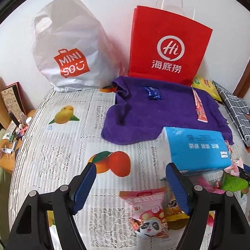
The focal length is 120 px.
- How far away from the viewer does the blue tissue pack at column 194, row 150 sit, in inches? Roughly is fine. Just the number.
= 7
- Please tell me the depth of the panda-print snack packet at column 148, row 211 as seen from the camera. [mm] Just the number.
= 122
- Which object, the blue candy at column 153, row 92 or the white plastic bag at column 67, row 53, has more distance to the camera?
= blue candy
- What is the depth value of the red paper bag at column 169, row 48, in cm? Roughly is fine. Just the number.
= 27
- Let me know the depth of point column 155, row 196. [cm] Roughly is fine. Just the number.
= 14
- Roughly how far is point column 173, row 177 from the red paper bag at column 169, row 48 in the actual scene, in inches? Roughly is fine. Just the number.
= 13
